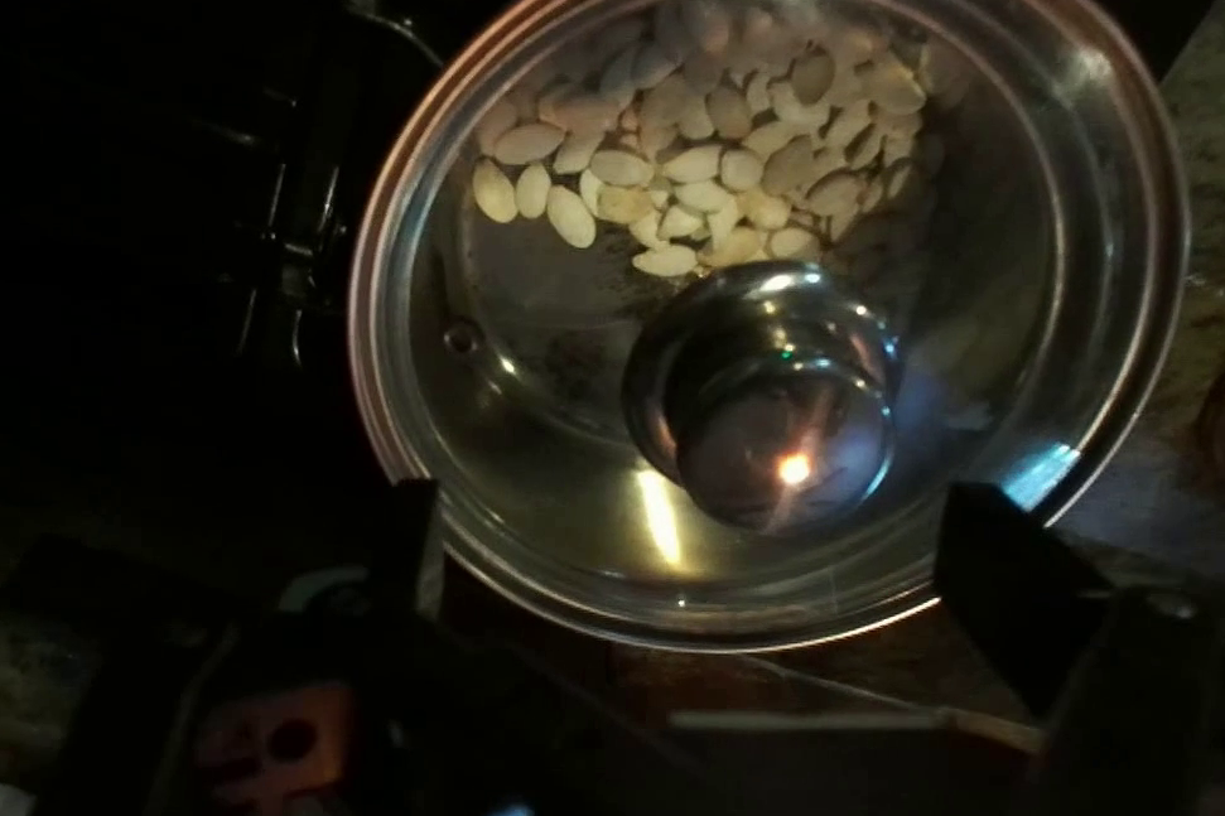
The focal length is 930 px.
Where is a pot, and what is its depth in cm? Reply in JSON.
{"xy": [664, 90], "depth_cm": 27.6}
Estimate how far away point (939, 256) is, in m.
0.295
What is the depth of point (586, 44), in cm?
27.1
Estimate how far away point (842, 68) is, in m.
0.264
